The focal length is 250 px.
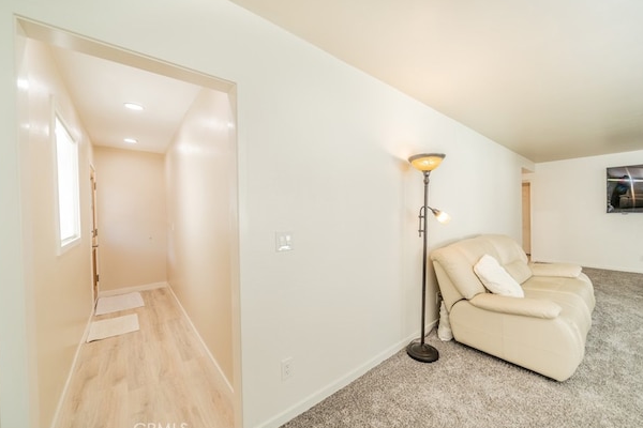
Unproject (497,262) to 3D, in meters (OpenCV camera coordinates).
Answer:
(1.83, 0.50, 2.51)

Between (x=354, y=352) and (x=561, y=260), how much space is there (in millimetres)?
6152

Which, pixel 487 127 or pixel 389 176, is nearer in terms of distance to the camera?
pixel 389 176

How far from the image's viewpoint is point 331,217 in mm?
1735

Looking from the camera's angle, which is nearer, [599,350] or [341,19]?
[341,19]

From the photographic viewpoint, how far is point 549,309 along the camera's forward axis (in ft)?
5.61

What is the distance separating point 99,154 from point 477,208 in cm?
575

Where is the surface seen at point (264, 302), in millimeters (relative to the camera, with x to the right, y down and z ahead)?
(-325, 506, 1442)

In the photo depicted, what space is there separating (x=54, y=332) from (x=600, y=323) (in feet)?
15.5

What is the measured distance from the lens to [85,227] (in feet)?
9.06

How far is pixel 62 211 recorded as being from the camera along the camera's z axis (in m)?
2.25

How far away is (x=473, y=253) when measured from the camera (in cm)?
249

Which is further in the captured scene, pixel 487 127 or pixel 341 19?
pixel 487 127

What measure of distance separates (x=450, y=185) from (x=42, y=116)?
341 cm

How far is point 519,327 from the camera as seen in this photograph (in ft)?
6.08

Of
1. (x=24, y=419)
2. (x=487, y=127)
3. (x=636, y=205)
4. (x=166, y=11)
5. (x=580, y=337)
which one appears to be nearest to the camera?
(x=24, y=419)

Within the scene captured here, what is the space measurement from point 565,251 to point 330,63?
669cm

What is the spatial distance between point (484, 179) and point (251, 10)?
11.6ft

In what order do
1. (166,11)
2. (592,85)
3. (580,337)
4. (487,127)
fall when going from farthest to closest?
(487,127) > (592,85) > (580,337) > (166,11)

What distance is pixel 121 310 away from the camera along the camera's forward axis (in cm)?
340

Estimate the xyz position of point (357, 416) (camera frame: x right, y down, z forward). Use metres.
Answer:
(0.23, 1.25, 1.54)

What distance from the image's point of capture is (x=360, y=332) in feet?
6.33

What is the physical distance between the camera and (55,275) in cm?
166
